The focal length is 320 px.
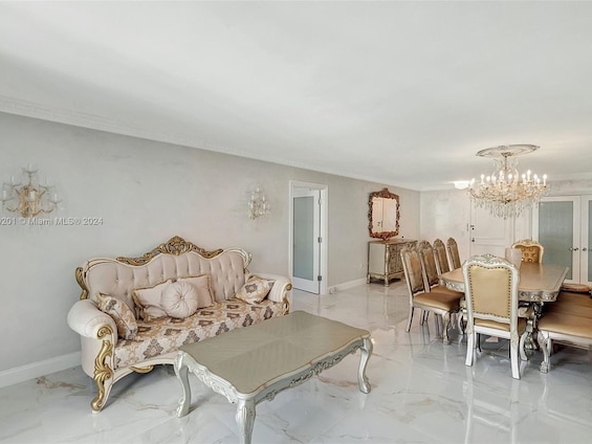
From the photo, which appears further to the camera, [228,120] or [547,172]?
[547,172]

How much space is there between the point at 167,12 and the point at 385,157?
3.61 metres

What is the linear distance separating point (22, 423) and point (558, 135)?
5.25 meters

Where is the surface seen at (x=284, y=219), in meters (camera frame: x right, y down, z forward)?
(-0.17, -0.04, 4.88)

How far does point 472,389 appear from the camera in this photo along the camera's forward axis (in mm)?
2546

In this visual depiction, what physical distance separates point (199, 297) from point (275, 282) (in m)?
0.86

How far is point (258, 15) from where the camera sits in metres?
1.44

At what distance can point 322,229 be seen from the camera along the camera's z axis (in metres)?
5.70

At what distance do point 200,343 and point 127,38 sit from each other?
1.96 meters

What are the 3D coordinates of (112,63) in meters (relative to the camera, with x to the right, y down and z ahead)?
(-1.09, -0.95, 1.92)

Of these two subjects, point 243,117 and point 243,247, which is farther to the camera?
point 243,247

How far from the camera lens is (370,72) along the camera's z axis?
1.96m

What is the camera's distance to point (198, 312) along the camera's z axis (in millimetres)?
3164

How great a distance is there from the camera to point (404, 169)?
217 inches

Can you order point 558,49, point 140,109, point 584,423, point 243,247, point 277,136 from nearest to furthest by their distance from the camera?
1. point 558,49
2. point 584,423
3. point 140,109
4. point 277,136
5. point 243,247

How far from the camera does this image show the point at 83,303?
8.81 feet

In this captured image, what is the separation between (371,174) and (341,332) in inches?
167

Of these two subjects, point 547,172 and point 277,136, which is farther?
point 547,172

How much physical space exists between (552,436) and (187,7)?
3181 millimetres

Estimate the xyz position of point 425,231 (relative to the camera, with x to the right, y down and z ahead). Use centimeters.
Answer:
(352, 27, 845)

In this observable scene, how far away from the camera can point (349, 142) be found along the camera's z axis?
12.2 ft

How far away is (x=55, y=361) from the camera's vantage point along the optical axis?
2.89 meters

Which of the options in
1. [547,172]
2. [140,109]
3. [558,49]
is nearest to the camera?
[558,49]
